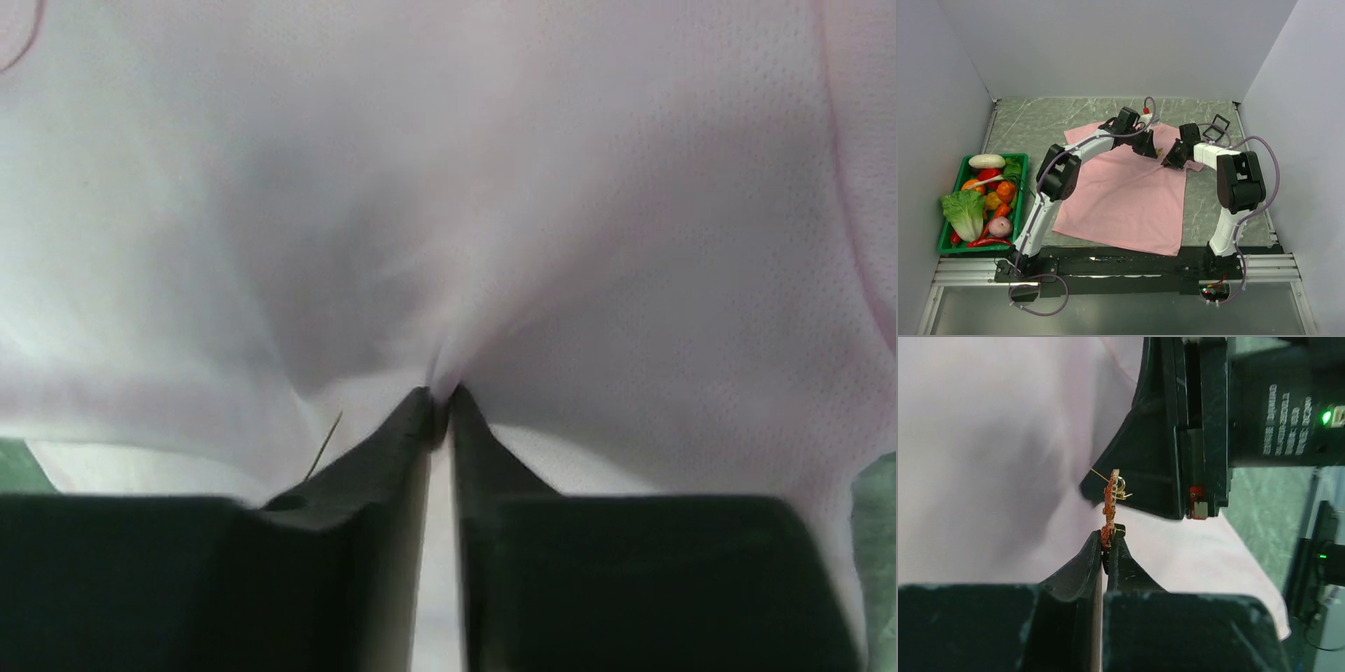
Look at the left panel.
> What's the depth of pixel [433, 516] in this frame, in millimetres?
Approximately 181 mm.
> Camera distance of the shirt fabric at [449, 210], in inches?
Approximately 4.8 in.
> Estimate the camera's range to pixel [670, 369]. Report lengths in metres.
Approximately 0.114 m.
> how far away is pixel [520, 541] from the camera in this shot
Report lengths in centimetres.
Approximately 3.3 cm.
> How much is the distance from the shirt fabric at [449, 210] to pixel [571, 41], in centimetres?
Approximately 4.3 cm.
